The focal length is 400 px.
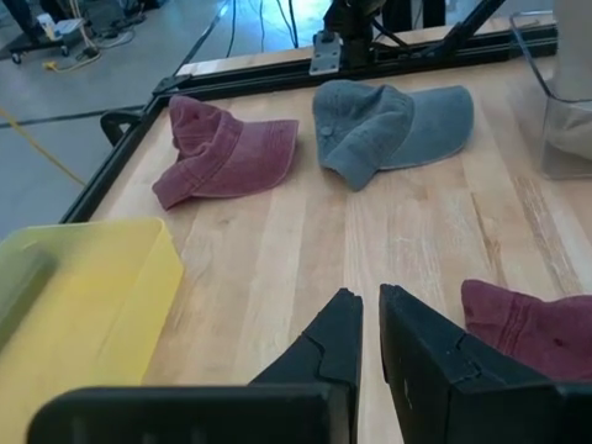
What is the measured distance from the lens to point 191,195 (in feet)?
1.689

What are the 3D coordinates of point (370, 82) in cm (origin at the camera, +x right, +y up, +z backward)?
(12.4, 23.2, -65.5)

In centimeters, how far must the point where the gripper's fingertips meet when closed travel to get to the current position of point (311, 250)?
31.5

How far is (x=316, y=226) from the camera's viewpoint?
44.7cm

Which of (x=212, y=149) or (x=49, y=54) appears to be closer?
(x=212, y=149)

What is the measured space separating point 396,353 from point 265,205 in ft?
1.359

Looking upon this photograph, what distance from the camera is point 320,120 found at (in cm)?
53.8

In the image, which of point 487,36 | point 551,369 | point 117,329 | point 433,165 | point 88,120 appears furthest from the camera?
point 88,120

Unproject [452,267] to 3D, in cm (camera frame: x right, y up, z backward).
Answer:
(14.8, -4.3, -36.8)

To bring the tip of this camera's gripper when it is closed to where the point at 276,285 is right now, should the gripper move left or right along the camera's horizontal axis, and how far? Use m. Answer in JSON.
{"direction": "left", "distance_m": 0.037}

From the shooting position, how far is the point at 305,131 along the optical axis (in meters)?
0.594

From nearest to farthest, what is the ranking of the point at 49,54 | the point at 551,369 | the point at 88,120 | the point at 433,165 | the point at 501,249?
the point at 551,369 → the point at 501,249 → the point at 433,165 → the point at 88,120 → the point at 49,54

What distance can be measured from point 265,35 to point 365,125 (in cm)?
321.6

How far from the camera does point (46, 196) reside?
2.290 metres

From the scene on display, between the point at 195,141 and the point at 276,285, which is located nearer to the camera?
the point at 276,285

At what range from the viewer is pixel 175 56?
3483 mm

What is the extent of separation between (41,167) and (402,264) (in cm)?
274.6

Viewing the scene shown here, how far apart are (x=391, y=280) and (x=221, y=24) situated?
4089 mm

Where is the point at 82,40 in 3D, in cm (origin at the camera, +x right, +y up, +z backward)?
(-210.7, 179.9, -411.8)

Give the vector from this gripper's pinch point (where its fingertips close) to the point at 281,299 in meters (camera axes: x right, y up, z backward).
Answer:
(-0.032, -0.054, -0.280)

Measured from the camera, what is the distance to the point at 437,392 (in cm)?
6.2

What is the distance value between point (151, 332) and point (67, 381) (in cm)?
8.8

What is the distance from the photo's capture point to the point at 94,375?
12.29 inches

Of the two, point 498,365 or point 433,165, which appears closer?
point 498,365

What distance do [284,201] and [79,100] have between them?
3.288m

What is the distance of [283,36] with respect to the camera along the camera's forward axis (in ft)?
10.640

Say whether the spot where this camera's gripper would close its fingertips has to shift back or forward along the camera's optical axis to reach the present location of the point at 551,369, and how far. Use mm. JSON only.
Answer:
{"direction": "forward", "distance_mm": 164}
